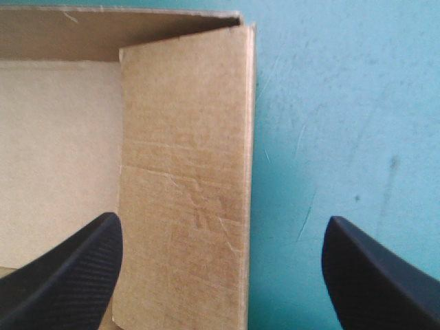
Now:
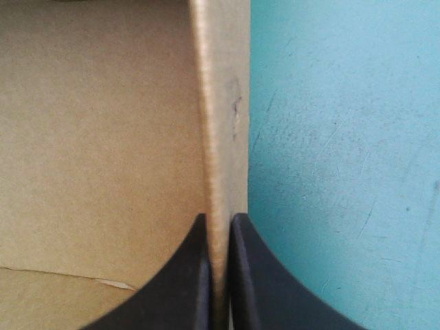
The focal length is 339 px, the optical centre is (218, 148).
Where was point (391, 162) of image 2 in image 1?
[335, 136]
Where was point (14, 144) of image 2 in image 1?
out of view
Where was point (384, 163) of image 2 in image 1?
[326, 139]
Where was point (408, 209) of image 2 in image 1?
[357, 198]
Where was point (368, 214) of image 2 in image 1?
[308, 211]
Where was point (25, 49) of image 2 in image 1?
out of view
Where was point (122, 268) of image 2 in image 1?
out of view
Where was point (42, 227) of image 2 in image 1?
out of view
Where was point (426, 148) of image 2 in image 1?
[380, 112]
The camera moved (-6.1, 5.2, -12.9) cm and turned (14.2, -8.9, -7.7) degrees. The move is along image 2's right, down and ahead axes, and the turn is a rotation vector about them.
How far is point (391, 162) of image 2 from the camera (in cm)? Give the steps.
Match in image 1: (335, 136)
Lens distortion: small
Corrected for the turn = (335, 136) rotated by (-14.2, 8.9, 7.7) degrees = (397, 245)
Shift in y = 245 − 162 = 83 px
Pixels from centre = 245 − 148 = 97 px
Depth = (focal length × move down − pixels from centre × move ahead) ÷ shift = (339 × 5.2 − 97 × (-12.9)) ÷ 83 = (1762.8 − (-1251.3)) ÷ 83 = 3014.1 ÷ 83 = 36.3 cm
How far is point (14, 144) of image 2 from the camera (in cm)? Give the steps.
Match in image 1: out of view, so can't triangulate
Depth by eye ≈ 20.0 cm
